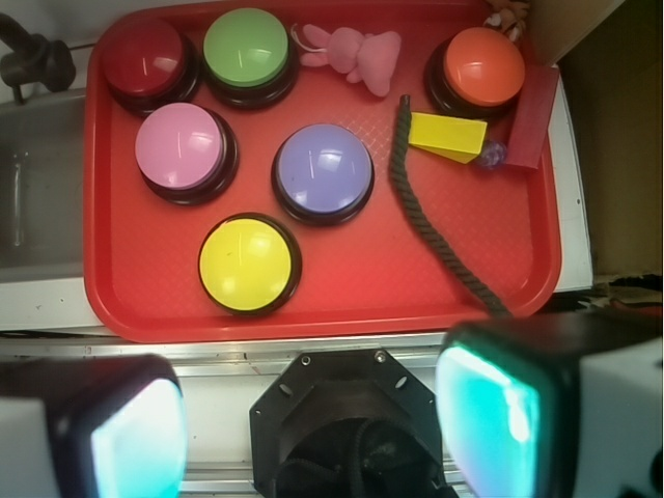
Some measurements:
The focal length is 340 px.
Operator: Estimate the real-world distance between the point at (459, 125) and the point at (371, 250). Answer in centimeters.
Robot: Approximately 13.2 cm
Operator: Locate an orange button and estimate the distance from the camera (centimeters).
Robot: (477, 65), 27.5 cm
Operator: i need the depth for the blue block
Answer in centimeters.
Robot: This image doesn't seem to have a blue block in it.
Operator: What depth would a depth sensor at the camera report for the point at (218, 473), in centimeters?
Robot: Approximately 29.1 cm
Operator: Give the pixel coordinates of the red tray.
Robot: (113, 301)
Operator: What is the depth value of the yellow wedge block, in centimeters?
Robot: Approximately 29.2 cm
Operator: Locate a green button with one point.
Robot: (246, 47)
